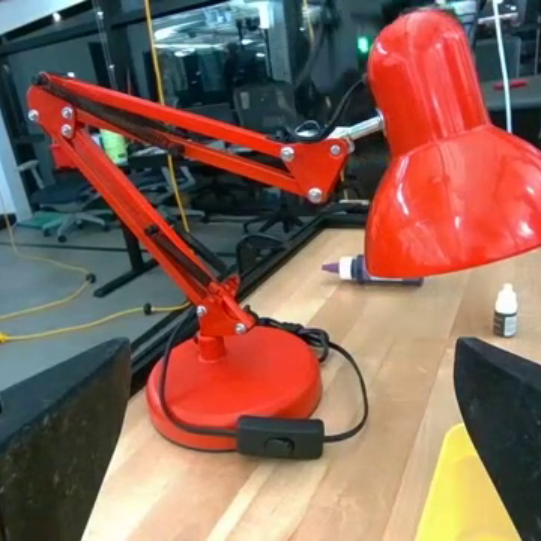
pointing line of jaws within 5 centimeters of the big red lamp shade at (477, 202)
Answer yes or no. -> no
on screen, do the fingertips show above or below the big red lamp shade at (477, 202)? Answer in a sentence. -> In the camera image, the fingertips are below the big red lamp shade at (477, 202).
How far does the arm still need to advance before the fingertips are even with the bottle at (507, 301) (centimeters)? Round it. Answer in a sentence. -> The forward offset of the bottle at (507, 301) from the gripper's fingertips along the gripper's axis is 30 centimeters.
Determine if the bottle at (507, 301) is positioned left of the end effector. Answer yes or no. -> no
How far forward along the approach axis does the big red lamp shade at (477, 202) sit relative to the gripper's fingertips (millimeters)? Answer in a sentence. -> For the fingertips to be even with the big red lamp shade at (477, 202), the arm must advance 142 millimeters.
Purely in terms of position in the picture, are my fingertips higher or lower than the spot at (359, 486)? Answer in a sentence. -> In the picture, the fingertips appear higher than the spot at (359, 486).
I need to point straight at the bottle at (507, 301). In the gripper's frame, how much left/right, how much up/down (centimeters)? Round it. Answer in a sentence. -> The in-plane displacement from the gripper axis to the bottle at (507, 301) amounts to 22 centimeters right and 11 centimeters down.
